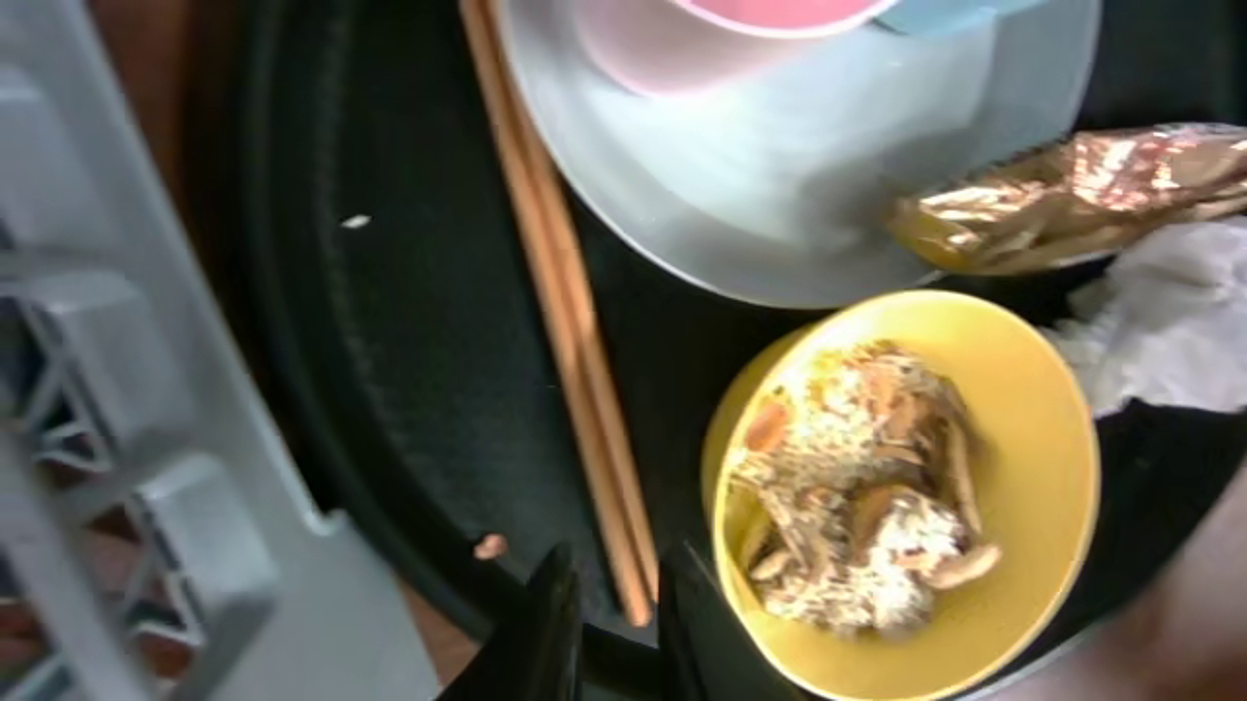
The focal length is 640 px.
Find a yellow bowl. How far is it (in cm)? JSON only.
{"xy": [1062, 448], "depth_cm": 19.3}
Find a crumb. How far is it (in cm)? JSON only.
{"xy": [490, 546], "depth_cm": 20.4}
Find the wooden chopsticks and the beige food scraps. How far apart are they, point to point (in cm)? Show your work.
Wooden chopsticks: at (556, 293), depth ≈ 19.7 cm
Beige food scraps: at (858, 509), depth ≈ 20.8 cm
Offset across the image ≈ 12.1 cm
Depth offset = 20.8 − 19.7 = 1.1 cm
Distance = √(offset across the image² + depth offset²) = √(12.1² + 1.1²) = 12.1 cm
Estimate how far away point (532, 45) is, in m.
0.18
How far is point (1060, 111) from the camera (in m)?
0.21
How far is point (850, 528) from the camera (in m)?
0.21
